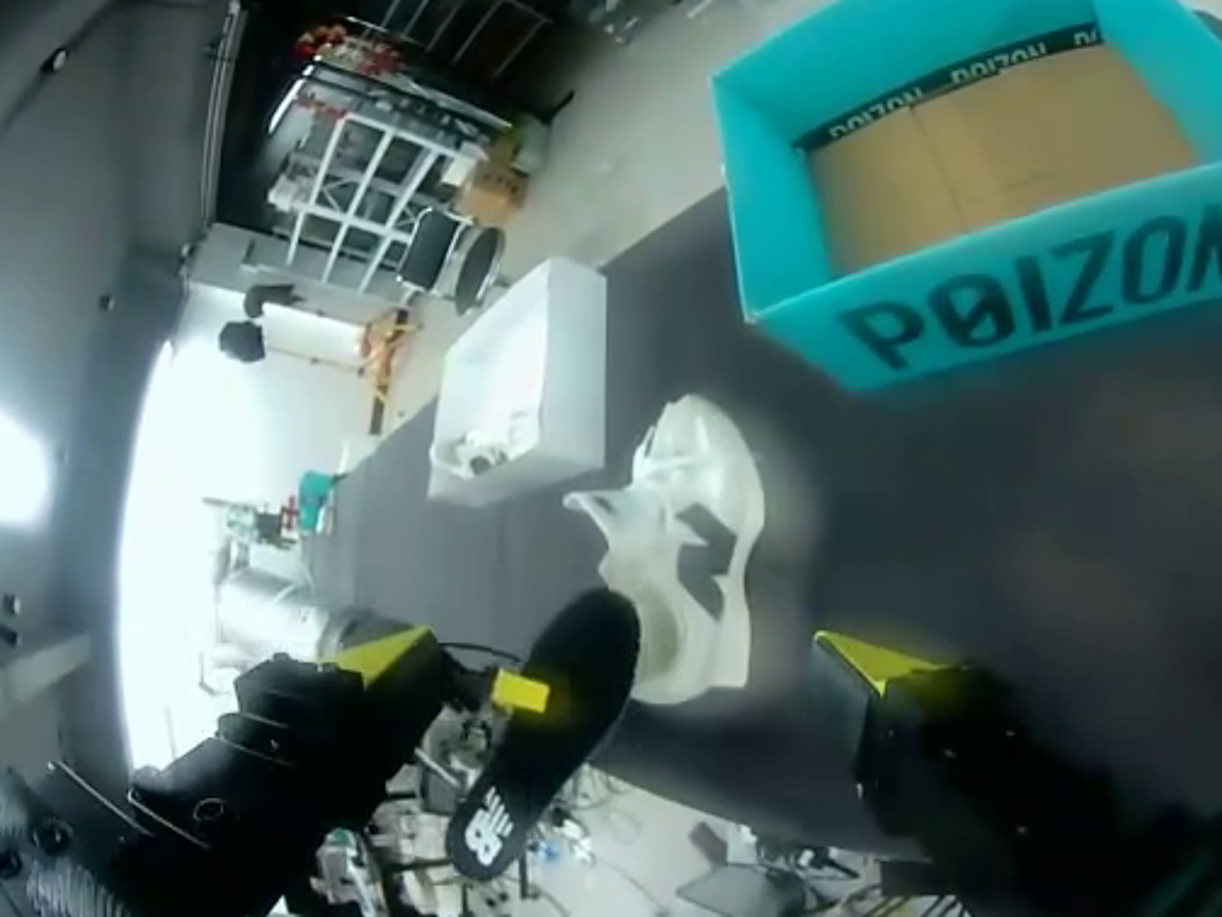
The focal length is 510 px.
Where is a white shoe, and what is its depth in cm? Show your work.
Pixel: (682, 527)
Edges: (605, 579), (765, 523)
Size in the image = sqrt((765 - 605)^2 + (579 - 523)^2) = 170 px
Physical size: about 15.2 cm
Depth = focal length * physical size / size in the image = 510 * 15.2 / 170 = 45.6 cm
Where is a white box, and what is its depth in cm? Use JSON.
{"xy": [520, 389], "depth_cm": 83.9}
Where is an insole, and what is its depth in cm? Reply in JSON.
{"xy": [585, 653], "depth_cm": 36.9}
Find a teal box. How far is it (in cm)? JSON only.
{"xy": [1012, 285], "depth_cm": 22.2}
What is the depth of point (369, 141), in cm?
327.4
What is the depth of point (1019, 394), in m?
0.293
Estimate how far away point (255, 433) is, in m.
3.775
